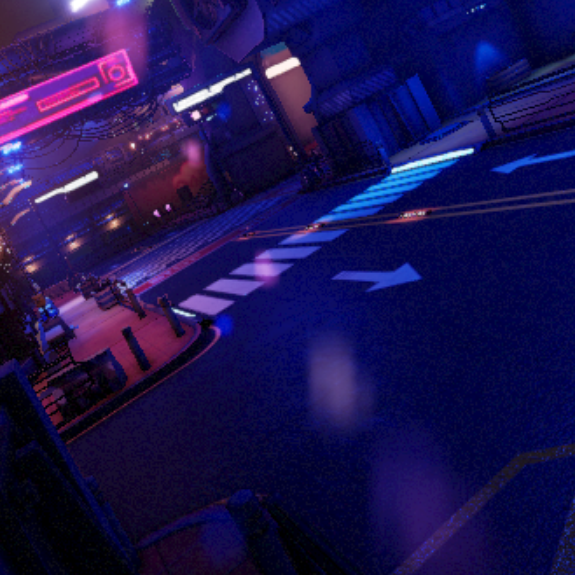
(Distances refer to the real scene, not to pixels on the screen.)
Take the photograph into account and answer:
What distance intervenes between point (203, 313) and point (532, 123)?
11167 mm

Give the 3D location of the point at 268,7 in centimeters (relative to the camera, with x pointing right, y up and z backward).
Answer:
(-81, 1175, -2202)

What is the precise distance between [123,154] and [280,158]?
25.5 metres

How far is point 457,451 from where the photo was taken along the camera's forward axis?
594 centimetres

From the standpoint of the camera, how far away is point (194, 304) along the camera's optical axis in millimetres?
17338

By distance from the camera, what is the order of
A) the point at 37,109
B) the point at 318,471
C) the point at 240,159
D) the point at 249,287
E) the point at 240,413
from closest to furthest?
the point at 318,471
the point at 240,413
the point at 249,287
the point at 37,109
the point at 240,159

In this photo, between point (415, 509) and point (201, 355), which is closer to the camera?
point (415, 509)

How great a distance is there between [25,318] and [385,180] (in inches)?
791

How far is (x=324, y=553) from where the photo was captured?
3.23 meters

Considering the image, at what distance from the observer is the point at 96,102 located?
1505 inches

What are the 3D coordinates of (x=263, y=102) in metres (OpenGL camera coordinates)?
(-2.05, 15.07, -43.54)

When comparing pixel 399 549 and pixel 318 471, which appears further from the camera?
pixel 318 471

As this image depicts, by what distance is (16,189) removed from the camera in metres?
20.1

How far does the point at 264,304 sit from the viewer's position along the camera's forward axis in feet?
45.0

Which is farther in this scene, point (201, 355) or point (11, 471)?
point (201, 355)

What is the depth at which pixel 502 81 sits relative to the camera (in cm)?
2646

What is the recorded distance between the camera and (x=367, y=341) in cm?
913

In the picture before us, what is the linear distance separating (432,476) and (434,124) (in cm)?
2298

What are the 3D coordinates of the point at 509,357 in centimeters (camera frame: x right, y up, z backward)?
(250, -73, -698)

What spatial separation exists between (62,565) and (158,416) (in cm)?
783

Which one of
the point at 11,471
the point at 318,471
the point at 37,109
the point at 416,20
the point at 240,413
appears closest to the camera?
the point at 11,471

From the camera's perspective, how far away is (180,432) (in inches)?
365

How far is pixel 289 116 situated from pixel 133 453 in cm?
3989
